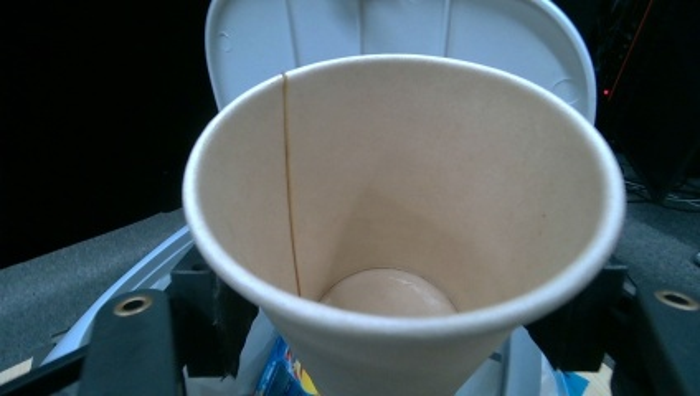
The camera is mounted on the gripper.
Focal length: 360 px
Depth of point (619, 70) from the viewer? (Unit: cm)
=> about 158.4 cm
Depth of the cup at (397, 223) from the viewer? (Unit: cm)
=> about 14.0 cm
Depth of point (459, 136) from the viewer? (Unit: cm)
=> about 9.5 cm
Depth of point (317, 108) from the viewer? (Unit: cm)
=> about 9.3 cm
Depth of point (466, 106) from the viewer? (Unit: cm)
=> about 9.0 cm
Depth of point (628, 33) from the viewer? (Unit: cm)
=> about 148.8 cm
